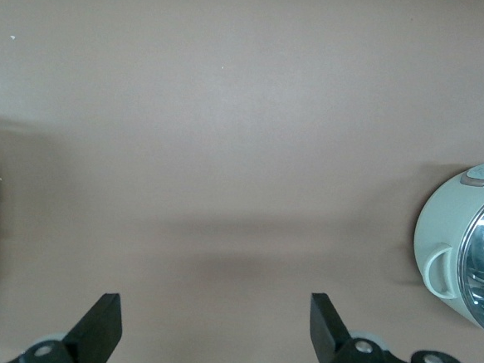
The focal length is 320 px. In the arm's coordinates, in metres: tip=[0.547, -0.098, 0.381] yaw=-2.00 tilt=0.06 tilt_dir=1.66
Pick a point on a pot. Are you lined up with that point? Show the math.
Pot: at (460, 255)
Where the gripper would land: (243, 188)
Error right in the image ≈ 0.292 m
Error up in the image ≈ -0.076 m
Image right, in the arm's axes = (cos(yaw), sin(yaw)) = (cos(-2.00), sin(-2.00)) = (-0.416, -0.909)
Image up, in the arm's axes = (-sin(yaw), cos(yaw)) = (0.909, -0.416)
Move = error right × image right + error up × image up = 0.292 × (-0.416, -0.909) + (-0.076) × (0.909, -0.416) = (-0.191, -0.234) m
Target = tip + move = (0.547, -0.098) + (-0.191, -0.234) = (0.356, -0.332) m
Distance to move = √((-0.191)² + (-0.234)²) = 0.302 m
Lined up (within 0.02 m)? 0.302 ≥ 0.02, so no
